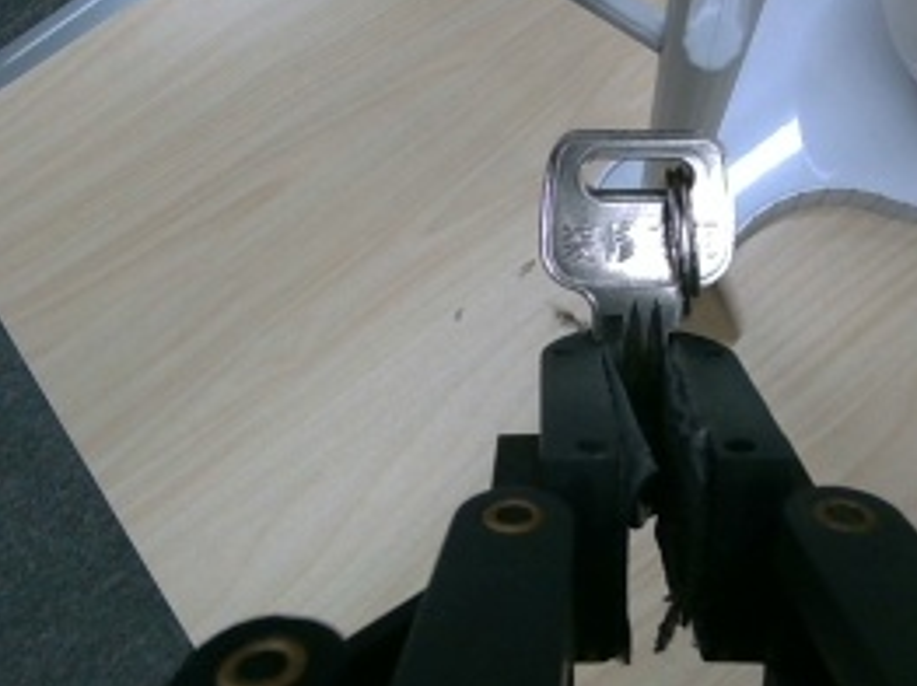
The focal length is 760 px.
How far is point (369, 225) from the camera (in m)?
0.32
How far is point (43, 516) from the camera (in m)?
1.07
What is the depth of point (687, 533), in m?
0.09
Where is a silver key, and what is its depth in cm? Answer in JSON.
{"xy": [635, 232], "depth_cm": 11.7}
